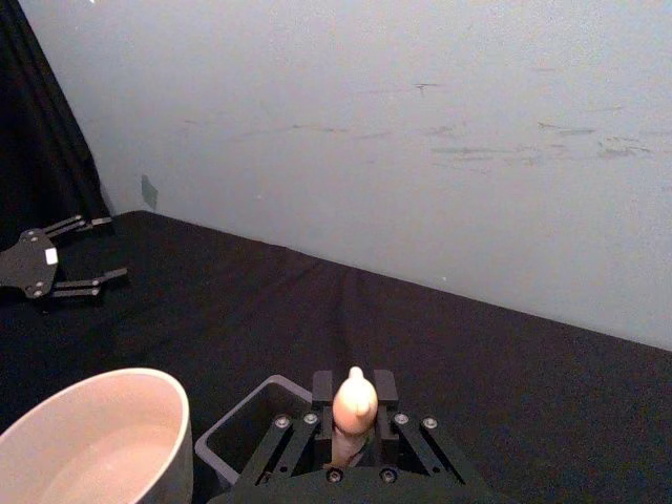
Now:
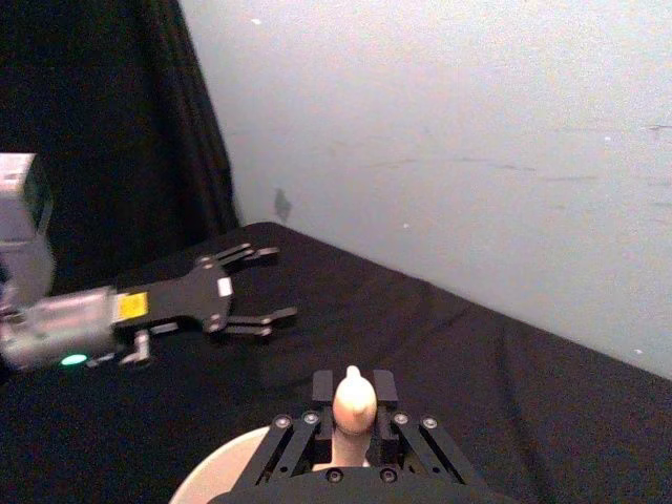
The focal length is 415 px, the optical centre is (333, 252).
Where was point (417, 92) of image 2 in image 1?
[248, 67]
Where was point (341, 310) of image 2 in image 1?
[201, 280]
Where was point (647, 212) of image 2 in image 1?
[428, 158]
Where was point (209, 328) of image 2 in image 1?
[33, 294]
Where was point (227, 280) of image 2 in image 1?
[54, 250]
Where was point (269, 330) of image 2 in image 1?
[97, 290]
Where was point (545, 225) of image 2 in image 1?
[363, 179]
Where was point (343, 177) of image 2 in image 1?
[199, 156]
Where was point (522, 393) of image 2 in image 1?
[351, 324]
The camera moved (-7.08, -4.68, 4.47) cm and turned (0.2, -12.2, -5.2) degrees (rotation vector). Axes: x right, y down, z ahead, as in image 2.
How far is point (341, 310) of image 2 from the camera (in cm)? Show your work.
In image 1: (201, 280)
Lens distortion: small
Without the rotation = (201, 280) rotated by (-0.2, 12.2, 5.2) degrees = (291, 273)
Shift in x = 291 - 341 = -50 px
Pixels from centre = 291 - 333 = -42 px
Depth = (focal length * move right - pixels from centre * move ahead) / shift = (415 * (-7.08) - (-42) * 4.47) / (-50) = (-2938.2 - (-187.74)) / (-50) = -2750.46 / (-50) = 55.0 cm
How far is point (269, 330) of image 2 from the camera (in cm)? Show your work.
In image 1: (97, 290)
Lens distortion: small
Without the rotation = (97, 290) rotated by (-0.2, 12.2, 5.2) degrees = (200, 272)
Shift in x = 200 - 269 = -69 px
Pixels from centre = 200 - 333 = -133 px
Depth = (focal length * move right - pixels from centre * move ahead) / shift = (415 * (-7.08) - (-133) * 4.47) / (-69) = (-2938.2 - (-594.51)) / (-69) = -2343.69 / (-69) = 34.0 cm
